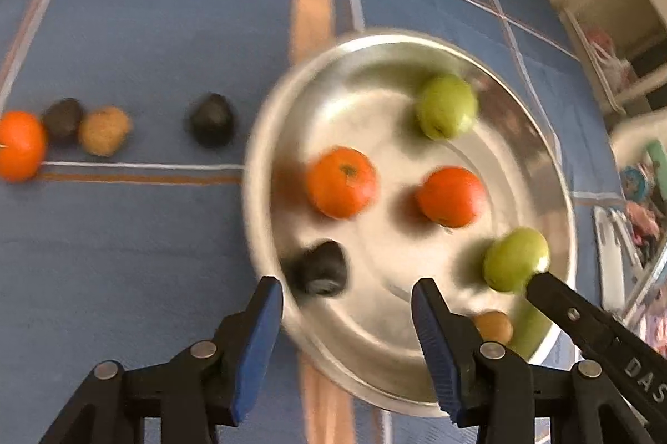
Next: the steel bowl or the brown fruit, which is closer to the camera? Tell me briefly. Should be the brown fruit.
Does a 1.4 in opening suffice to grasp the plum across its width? yes
